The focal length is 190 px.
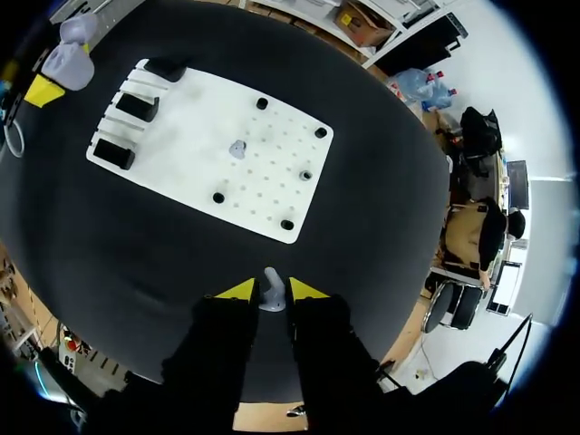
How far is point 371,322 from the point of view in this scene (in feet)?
0.915

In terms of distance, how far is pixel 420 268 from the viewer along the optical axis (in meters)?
0.313

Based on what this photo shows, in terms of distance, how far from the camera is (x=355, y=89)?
24.6 centimetres

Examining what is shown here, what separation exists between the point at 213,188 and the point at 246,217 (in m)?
0.048

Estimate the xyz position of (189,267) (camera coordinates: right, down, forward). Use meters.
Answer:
(-0.102, 0.065, 0.197)

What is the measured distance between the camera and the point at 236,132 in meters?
0.198

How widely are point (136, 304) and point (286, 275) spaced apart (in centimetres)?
20.9

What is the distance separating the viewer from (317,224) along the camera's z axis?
0.236 metres

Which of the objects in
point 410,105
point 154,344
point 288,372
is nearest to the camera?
point 154,344

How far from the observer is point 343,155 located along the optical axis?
0.242 meters

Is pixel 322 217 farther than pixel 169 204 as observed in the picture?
Yes

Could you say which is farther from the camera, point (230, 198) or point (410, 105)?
point (410, 105)

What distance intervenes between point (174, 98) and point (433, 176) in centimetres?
48.5

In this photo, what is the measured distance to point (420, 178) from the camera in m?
0.296

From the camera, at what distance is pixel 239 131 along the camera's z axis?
0.199m

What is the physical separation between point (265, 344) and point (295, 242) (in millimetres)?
159

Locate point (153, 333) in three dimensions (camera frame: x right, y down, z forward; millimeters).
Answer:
(-175, 172, 184)
